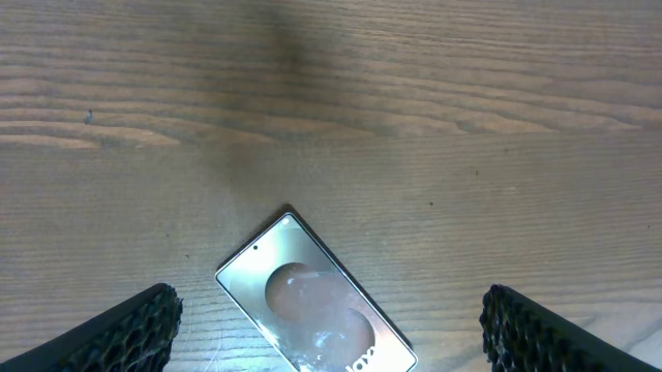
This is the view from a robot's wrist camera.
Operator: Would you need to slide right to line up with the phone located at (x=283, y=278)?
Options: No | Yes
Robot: No
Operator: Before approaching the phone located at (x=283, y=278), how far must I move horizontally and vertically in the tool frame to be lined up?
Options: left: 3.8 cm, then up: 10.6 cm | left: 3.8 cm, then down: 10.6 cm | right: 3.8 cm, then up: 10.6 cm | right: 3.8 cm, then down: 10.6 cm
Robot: left: 3.8 cm, then down: 10.6 cm
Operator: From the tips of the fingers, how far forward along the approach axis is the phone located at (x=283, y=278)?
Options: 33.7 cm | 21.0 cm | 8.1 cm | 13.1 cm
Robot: 13.1 cm
